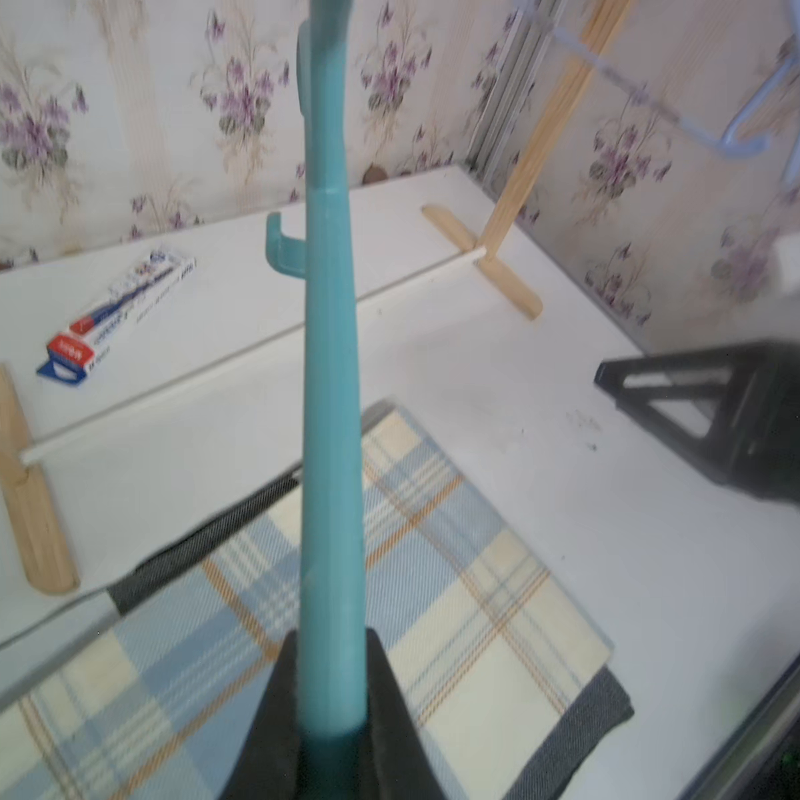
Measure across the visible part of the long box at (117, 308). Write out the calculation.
Physical span: about 19.0 cm
Endpoints: (49, 378), (173, 252)
Span in pixels = sqrt((173 - 49)^2 + (378 - 252)^2) = 177 px
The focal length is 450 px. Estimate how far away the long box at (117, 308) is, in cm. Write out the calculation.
Depth = focal length * physical span / span in pixels = 450 * 19.0 / 177 = 48.3 cm
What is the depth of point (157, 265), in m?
0.524
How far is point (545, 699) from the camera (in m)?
0.337
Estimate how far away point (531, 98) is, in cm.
70.4
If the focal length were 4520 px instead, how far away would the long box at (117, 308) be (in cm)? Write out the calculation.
Depth = focal length * physical span / span in pixels = 4520 * 19.0 / 177 = 485.2 cm
